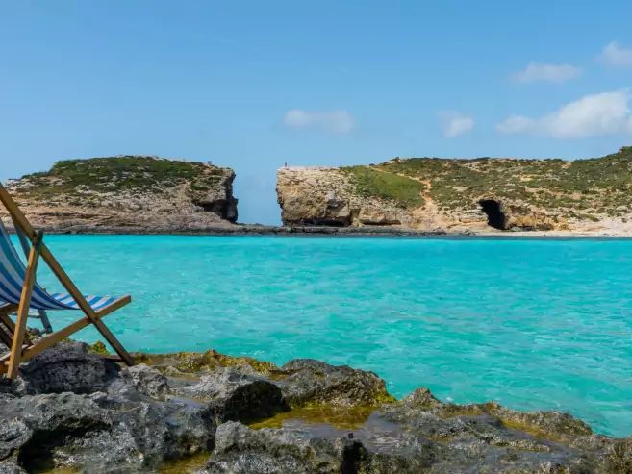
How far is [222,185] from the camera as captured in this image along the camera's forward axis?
58.4 m

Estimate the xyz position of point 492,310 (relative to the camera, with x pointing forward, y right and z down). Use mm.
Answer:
(11182, 3161, 1312)

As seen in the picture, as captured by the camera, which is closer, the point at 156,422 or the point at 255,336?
the point at 156,422

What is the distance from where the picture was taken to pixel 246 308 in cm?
1174

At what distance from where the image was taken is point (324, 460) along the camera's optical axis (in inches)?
122

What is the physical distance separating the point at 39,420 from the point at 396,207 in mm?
49510

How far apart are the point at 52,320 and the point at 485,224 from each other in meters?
41.7

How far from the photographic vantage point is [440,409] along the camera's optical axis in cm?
441

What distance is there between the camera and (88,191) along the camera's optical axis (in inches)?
2097

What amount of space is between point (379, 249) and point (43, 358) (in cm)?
2715

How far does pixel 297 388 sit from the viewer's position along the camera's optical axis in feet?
15.1

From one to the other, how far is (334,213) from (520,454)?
1937 inches

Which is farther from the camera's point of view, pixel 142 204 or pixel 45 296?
pixel 142 204

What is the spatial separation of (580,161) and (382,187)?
1896 cm

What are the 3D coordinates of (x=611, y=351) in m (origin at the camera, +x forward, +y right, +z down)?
(7.84, 3.76, 1.46)

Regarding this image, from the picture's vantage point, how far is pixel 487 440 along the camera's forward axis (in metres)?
3.71

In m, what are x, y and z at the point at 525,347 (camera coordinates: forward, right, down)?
(8.06, 2.72, 1.44)

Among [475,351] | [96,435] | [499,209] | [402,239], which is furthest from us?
[499,209]

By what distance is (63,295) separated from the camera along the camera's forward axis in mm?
4517

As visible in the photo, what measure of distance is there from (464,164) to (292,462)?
197 feet

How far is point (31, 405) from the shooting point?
341 centimetres

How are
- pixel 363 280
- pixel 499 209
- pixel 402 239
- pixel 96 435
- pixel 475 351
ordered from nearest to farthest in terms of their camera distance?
pixel 96 435
pixel 475 351
pixel 363 280
pixel 402 239
pixel 499 209

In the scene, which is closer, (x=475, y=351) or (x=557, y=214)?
(x=475, y=351)
